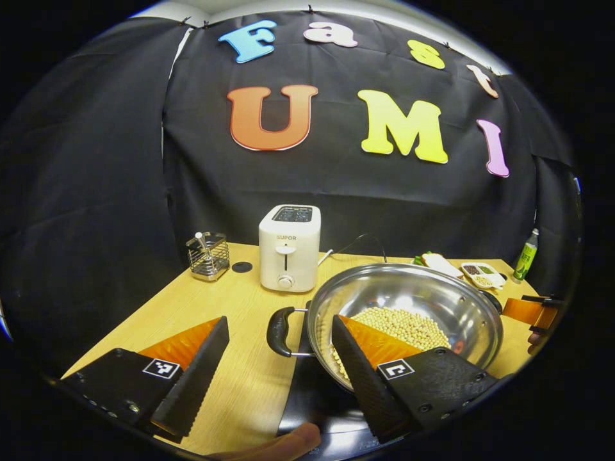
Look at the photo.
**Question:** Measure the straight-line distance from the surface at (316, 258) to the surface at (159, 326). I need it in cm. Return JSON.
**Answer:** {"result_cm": 33.4}

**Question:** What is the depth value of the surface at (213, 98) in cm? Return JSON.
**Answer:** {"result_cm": 53.4}

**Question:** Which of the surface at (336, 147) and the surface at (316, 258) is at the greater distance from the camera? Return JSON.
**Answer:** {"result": "surface at (336, 147)"}

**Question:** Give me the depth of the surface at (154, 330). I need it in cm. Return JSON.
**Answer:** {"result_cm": 23.4}

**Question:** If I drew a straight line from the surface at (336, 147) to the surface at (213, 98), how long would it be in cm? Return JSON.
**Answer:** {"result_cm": 49.2}

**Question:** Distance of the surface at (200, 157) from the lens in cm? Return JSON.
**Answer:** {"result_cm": 60.1}

